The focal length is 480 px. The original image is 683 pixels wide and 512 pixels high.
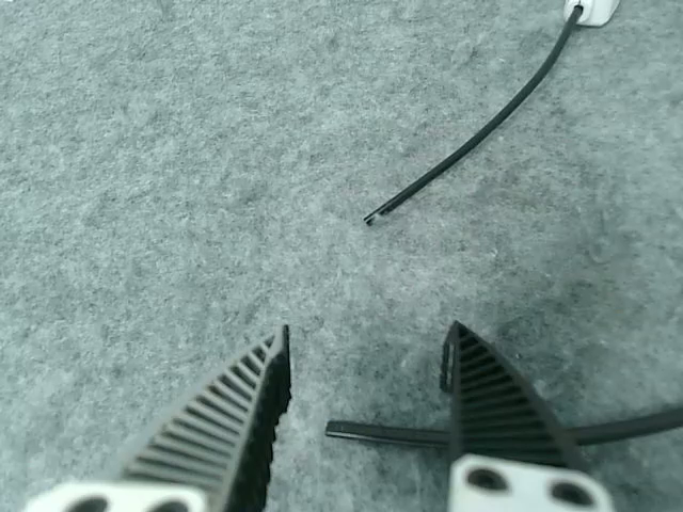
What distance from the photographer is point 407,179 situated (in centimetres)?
19.8

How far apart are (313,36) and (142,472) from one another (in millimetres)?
218

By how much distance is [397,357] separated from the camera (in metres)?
0.169

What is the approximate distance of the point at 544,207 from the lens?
0.598 ft

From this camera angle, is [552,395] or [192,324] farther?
[192,324]

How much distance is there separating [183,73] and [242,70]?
0.033 metres

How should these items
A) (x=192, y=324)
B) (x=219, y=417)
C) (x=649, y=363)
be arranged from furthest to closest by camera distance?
1. (x=192, y=324)
2. (x=649, y=363)
3. (x=219, y=417)

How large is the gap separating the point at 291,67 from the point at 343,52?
2.6 cm

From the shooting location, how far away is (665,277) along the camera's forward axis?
16.4 centimetres

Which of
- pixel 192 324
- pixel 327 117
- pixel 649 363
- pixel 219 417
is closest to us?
pixel 219 417

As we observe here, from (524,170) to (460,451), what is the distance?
138 mm

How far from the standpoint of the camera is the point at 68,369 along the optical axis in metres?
0.190

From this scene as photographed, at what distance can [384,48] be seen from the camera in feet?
0.754

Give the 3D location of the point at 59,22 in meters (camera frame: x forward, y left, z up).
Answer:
(0.286, 0.166, 0.139)

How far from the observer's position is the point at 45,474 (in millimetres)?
174

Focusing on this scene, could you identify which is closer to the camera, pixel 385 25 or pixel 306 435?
pixel 306 435

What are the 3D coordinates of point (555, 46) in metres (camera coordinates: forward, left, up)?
(0.205, -0.092, 0.090)

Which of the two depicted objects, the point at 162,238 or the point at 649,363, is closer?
the point at 649,363

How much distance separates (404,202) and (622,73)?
0.353ft

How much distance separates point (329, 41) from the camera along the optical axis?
0.782ft

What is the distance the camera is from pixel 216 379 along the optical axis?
10.2cm

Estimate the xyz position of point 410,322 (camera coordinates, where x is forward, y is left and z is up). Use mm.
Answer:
(173, -26, -24)
